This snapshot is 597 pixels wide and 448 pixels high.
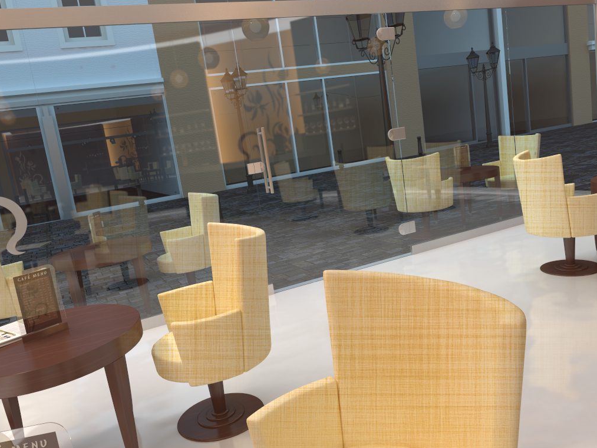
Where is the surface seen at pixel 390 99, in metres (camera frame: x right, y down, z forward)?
(0.94, -1.27, 5.33)

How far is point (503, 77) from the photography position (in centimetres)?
596

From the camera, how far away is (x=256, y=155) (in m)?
4.76

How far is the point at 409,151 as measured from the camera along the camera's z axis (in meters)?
5.49

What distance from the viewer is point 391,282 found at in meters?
1.59

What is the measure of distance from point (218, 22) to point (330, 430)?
3.80 metres

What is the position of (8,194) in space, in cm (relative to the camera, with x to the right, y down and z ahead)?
(-218, -22, 393)

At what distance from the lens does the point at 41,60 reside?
12.9ft

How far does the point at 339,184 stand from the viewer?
516 centimetres

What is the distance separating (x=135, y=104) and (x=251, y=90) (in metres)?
1.03

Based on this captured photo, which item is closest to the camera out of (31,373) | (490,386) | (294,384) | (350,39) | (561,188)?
(490,386)

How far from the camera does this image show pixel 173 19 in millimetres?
4320

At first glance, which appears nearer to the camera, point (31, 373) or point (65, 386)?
point (31, 373)

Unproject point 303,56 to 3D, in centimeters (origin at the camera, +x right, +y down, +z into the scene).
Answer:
(4, -156, 487)

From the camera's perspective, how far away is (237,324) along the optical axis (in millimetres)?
2485

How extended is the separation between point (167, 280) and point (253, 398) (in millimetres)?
1821

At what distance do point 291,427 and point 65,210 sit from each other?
319cm

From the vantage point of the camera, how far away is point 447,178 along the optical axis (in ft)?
18.8

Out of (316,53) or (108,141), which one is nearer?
(108,141)

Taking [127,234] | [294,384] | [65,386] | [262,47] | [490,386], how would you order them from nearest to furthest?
1. [490,386]
2. [294,384]
3. [65,386]
4. [127,234]
5. [262,47]

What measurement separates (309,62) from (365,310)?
372cm

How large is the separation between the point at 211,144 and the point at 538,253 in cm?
324

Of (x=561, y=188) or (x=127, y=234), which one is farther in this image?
(x=127, y=234)
